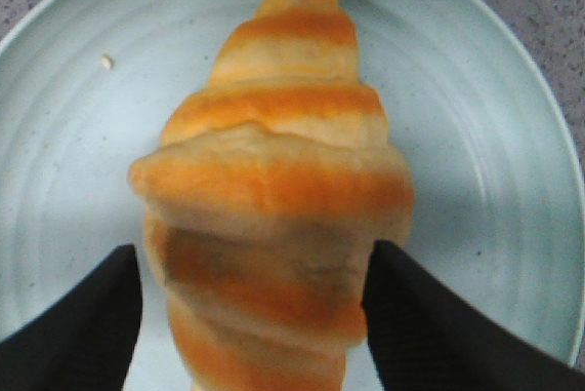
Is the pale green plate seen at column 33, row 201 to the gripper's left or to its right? Left.
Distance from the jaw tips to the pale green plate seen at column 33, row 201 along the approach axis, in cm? 4.4 cm.
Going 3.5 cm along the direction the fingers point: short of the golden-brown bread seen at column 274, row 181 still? No.
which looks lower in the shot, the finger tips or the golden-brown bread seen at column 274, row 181 The finger tips.
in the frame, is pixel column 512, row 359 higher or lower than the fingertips Lower.
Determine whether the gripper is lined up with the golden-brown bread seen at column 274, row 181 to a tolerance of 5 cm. Yes.
